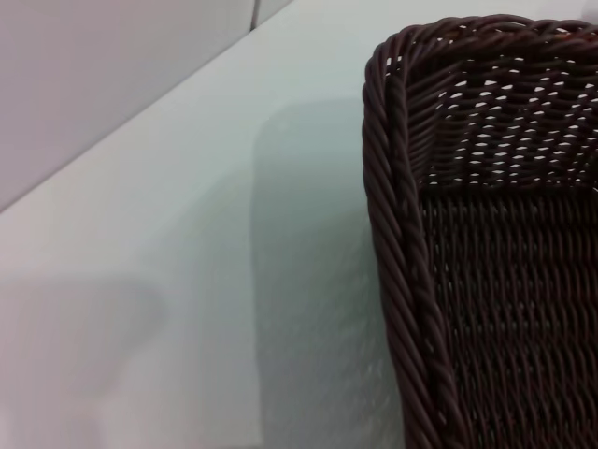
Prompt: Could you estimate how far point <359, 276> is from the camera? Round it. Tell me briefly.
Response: Roughly 31 cm.

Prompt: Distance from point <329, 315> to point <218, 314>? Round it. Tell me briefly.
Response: Close to 6 cm.

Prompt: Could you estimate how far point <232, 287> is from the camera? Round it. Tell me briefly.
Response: Approximately 29 cm.

